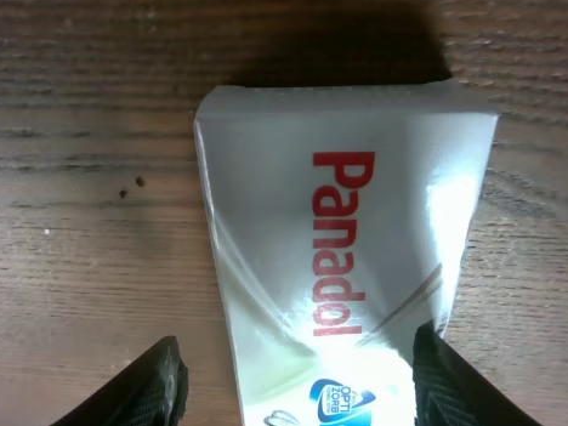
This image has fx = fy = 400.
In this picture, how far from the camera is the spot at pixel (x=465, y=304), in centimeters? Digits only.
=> 11.4
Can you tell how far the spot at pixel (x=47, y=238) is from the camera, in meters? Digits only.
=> 0.114
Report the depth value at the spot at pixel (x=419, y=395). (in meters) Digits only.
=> 0.090
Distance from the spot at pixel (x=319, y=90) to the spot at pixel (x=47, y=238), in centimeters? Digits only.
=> 8.9
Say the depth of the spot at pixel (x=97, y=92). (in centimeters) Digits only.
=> 9.1
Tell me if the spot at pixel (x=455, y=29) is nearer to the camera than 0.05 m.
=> no
